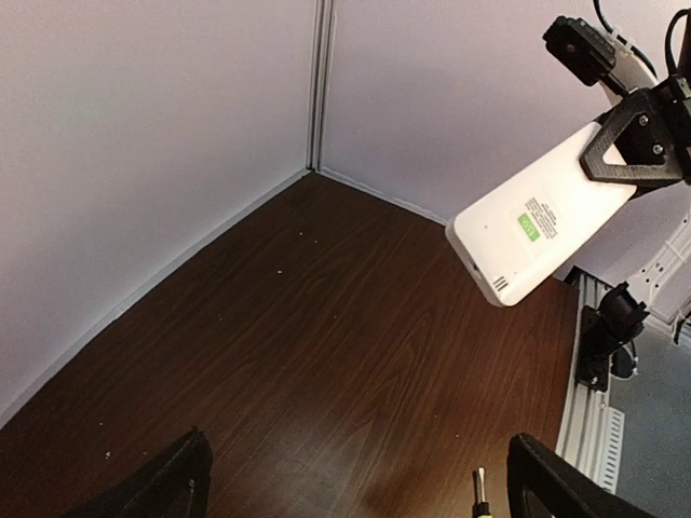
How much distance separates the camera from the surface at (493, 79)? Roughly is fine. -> Approximately 24 inches
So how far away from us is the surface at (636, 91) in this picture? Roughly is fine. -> Approximately 7 inches
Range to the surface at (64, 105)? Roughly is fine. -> Approximately 13 inches
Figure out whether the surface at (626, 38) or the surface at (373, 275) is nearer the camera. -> The surface at (626, 38)
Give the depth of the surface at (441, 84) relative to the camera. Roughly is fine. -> Approximately 26 inches
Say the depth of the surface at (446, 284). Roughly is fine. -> Approximately 26 inches
